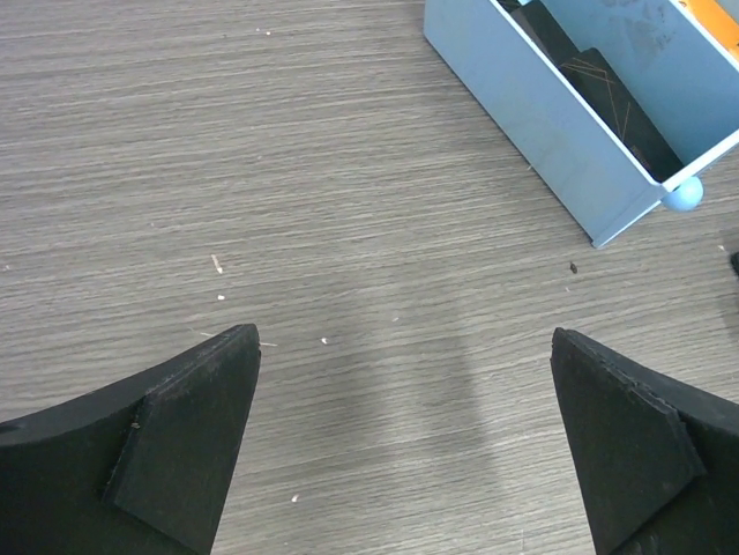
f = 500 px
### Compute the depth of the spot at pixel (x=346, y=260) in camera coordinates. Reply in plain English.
Estimated at 26.0 centimetres.

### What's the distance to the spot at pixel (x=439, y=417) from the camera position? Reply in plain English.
23.8 centimetres from the camera.

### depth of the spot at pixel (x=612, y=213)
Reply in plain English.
Maybe 23.0 centimetres.

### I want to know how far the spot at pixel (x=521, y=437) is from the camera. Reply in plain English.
23.4 centimetres.

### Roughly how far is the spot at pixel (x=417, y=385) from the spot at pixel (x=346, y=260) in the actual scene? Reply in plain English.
Close to 7.3 centimetres.

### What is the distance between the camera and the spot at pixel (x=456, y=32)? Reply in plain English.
26.4 centimetres, roughly.

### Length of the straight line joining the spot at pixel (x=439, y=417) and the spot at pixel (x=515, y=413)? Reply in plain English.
Somewhere around 3.8 centimetres.

